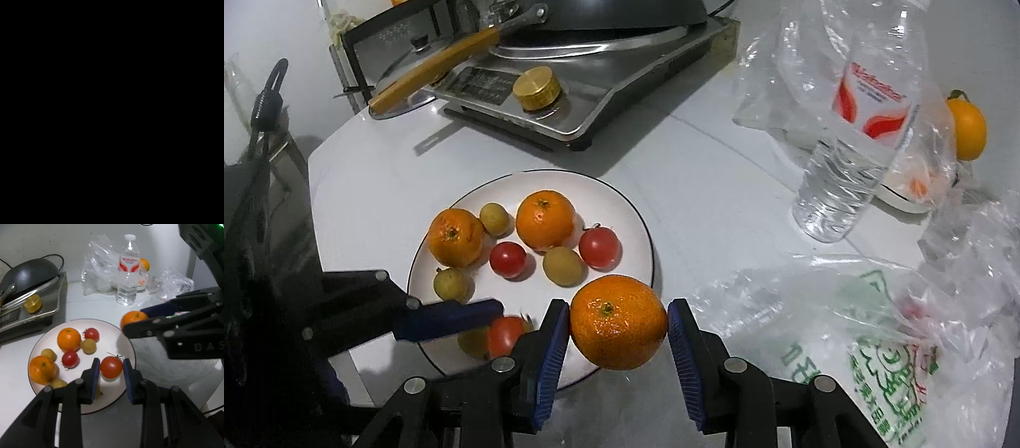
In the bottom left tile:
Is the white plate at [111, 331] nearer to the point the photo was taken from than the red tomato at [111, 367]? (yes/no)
No

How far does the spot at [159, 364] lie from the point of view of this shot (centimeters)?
17.2cm

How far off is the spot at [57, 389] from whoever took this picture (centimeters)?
6.9cm

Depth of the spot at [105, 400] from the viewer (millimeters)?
119mm

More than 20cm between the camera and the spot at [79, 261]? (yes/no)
Yes

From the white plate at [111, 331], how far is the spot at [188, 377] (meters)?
0.180m

